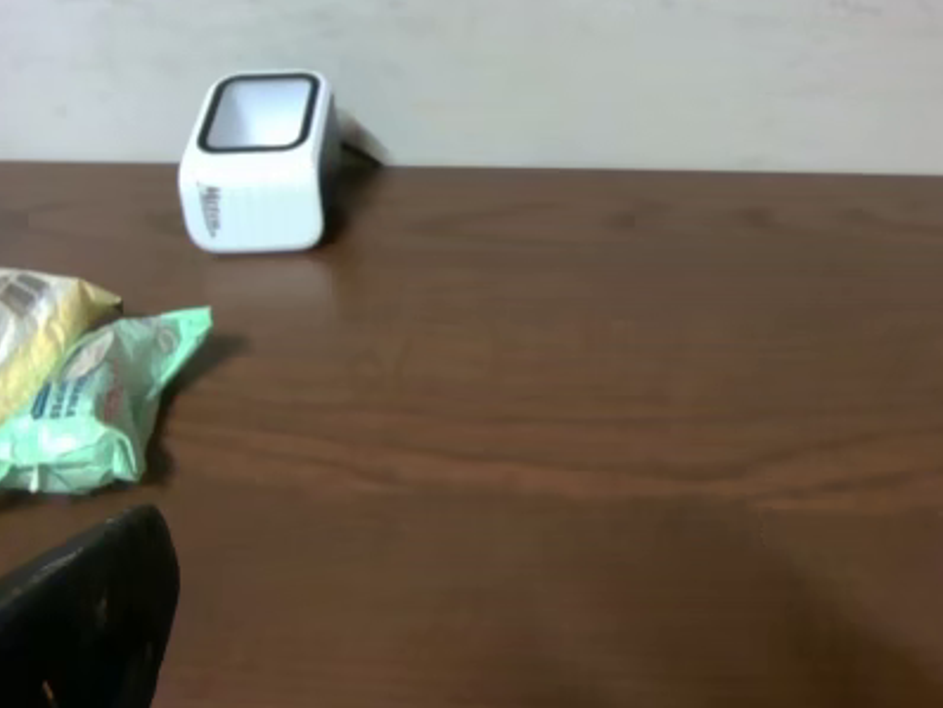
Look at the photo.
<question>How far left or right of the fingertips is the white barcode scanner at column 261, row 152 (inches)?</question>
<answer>From here, 7.2 inches to the left.</answer>
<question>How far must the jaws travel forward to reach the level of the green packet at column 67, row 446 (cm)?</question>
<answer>Around 17.7 centimetres to go.</answer>
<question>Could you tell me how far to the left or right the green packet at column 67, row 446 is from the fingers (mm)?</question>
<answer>Roughly 194 millimetres to the left.</answer>
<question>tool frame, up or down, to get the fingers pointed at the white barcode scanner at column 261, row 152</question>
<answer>You'd move down.</answer>
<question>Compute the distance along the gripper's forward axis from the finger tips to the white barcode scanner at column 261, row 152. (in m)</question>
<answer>Still 0.394 metres.</answer>
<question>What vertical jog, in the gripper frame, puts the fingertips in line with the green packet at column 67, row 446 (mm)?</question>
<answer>You'd move 112 millimetres down.</answer>
